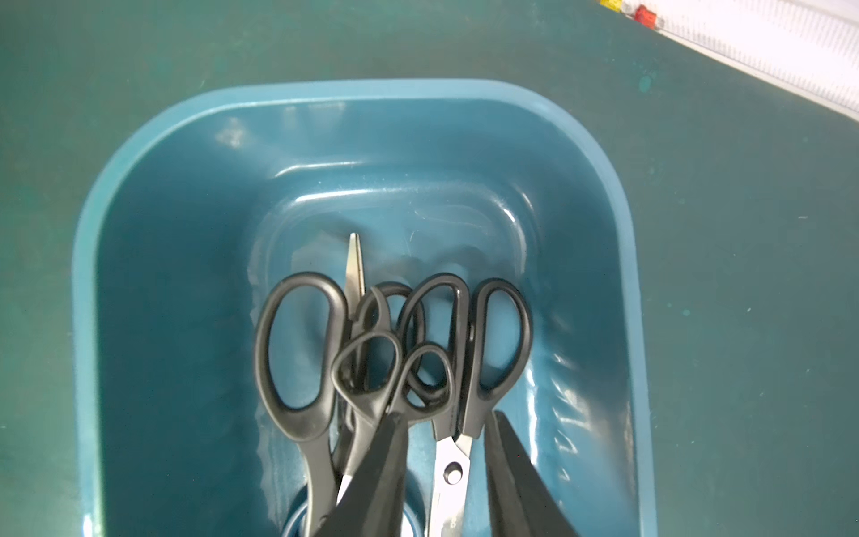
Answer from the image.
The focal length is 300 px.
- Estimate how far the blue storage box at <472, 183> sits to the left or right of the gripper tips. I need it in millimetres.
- right 16 millimetres
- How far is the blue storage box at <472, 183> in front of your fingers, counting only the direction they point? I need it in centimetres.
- about 9.6 centimetres
